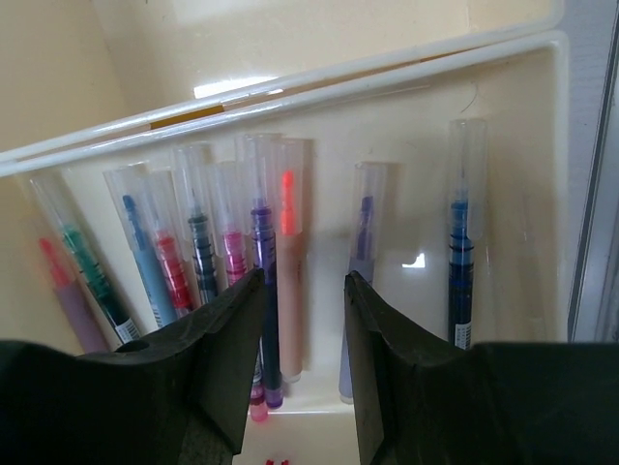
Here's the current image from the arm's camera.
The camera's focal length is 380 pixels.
width of the orange pen at pixel <288, 241> (mm): 11
